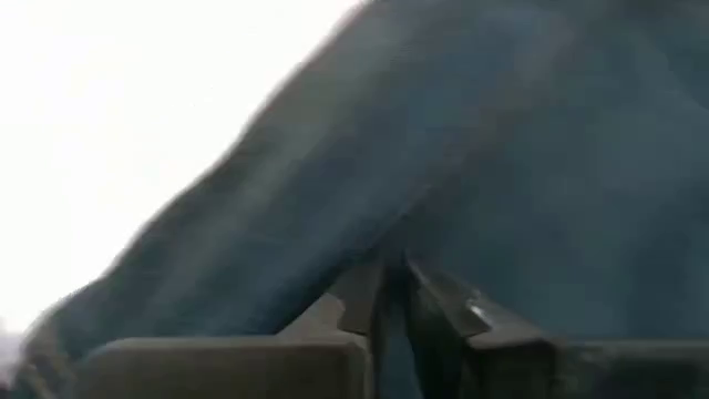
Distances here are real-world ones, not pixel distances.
dist the spot at pixel (x=357, y=358) to the spot at pixel (x=429, y=37) ... 12 cm
depth offset the spot at pixel (x=259, y=217) relative to the spot at pixel (x=357, y=358) ... 8 cm
depth at the spot at pixel (x=374, y=323) ... 6 cm
